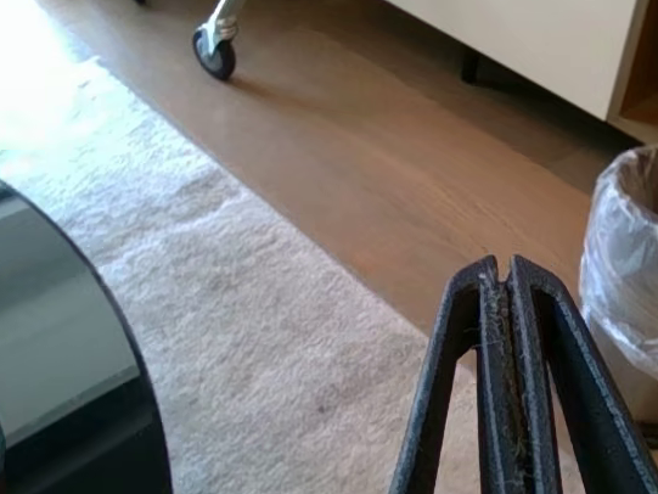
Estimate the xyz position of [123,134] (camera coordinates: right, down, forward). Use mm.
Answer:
(-347, -188, 1448)

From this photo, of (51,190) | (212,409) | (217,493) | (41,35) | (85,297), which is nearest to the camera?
(85,297)

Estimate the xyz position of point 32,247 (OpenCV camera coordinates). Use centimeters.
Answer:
(-19.3, 0.3, 55.4)

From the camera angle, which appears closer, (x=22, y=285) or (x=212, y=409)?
(x=22, y=285)

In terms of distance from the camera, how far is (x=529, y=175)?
1350mm

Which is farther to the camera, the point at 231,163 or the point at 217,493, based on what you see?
the point at 231,163

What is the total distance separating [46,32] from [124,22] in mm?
151

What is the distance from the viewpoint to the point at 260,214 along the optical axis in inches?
50.29

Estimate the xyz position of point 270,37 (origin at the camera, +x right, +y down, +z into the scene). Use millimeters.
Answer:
(-114, -428, 1720)

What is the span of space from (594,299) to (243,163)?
72.5 cm

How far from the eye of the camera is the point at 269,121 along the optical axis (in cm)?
148.7

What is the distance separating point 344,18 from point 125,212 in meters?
0.742

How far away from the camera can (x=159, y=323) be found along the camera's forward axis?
1.109 m

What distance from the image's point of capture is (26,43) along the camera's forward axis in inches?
66.77

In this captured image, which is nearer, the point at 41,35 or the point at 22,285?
the point at 22,285

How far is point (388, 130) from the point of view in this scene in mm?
1458

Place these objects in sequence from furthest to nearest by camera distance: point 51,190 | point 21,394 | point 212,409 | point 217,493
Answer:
point 51,190 > point 212,409 > point 217,493 > point 21,394

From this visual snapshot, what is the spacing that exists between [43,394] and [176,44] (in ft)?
4.366

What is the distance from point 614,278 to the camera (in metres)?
0.801

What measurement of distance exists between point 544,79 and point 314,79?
0.467 m

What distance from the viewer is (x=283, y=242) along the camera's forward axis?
1.226m

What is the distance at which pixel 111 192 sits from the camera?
1.326 m

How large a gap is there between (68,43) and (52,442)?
1.405 meters
